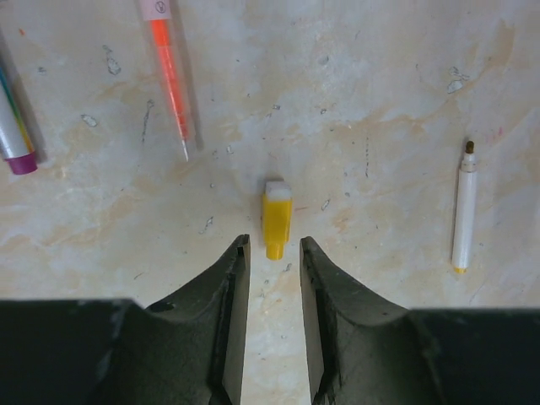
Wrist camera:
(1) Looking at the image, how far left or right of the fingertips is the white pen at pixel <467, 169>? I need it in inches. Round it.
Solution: right: 4 in
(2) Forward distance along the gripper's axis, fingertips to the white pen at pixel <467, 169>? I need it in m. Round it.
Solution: about 0.05 m
